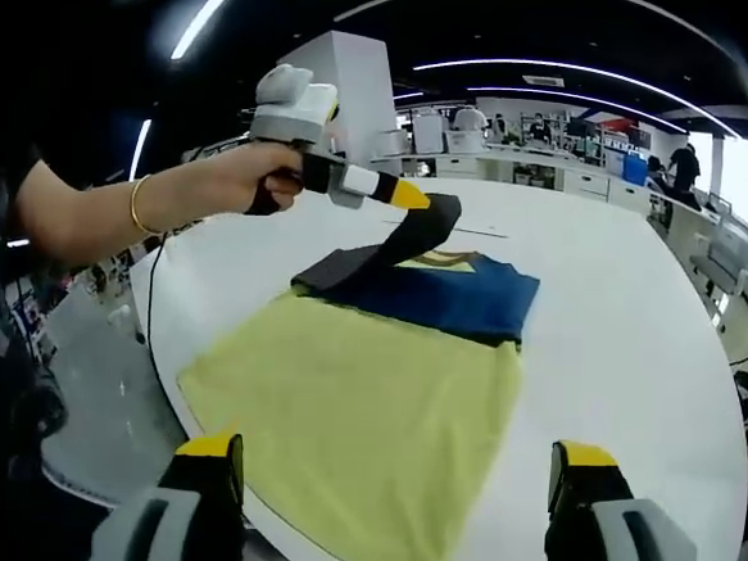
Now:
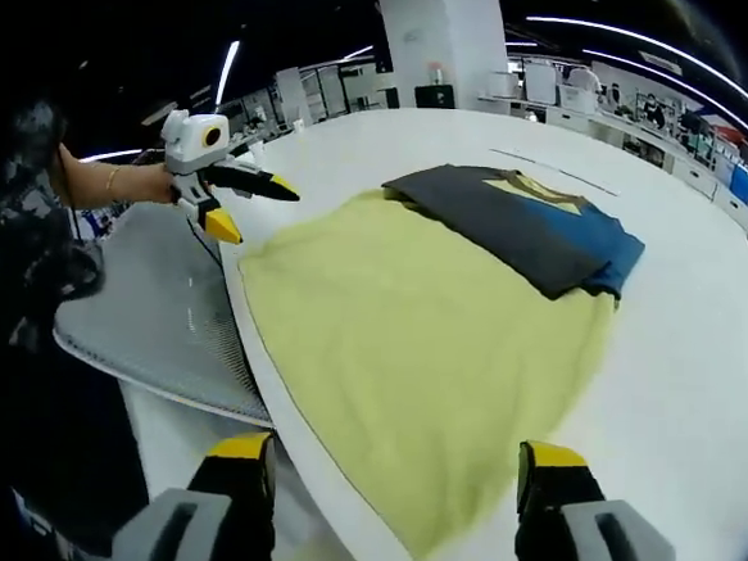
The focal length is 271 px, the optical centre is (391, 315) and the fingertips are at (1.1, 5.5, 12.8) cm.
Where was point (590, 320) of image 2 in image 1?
[497, 367]
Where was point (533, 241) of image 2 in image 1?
[435, 307]
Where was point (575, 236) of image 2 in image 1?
[472, 293]
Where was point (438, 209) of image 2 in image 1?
[347, 298]
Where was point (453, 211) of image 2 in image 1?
[361, 296]
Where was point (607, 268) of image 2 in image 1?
[506, 316]
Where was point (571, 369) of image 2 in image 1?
[488, 415]
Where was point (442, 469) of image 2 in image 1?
[403, 524]
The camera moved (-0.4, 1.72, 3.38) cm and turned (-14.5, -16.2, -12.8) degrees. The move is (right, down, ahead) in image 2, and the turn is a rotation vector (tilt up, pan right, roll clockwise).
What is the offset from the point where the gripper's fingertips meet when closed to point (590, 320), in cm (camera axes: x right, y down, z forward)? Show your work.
Same point in image 1: (497, 367)
Lens distortion: too large to triangulate
Depth by eye ≈ 17.5 cm
Right of the camera ≈ 16.0 cm
Down from the camera ≈ 0.3 cm
Offset = (right, down, depth) - fingertips = (16.0, 0.3, 17.5) - (1.1, 5.5, 12.8) = (14.9, -5.2, 4.7) cm
Between the fingers? no
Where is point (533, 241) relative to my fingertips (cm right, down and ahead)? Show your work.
Same point in image 1: (435, 307)
Lens distortion: too large to triangulate
Depth by eye ≈ 24.4 cm
Right of the camera ≈ 14.5 cm
Down from the camera ≈ -7.6 cm
Offset = (right, down, depth) - fingertips = (14.5, -7.6, 24.4) - (1.1, 5.5, 12.8) = (13.4, -13.1, 11.6) cm
Between the fingers? no
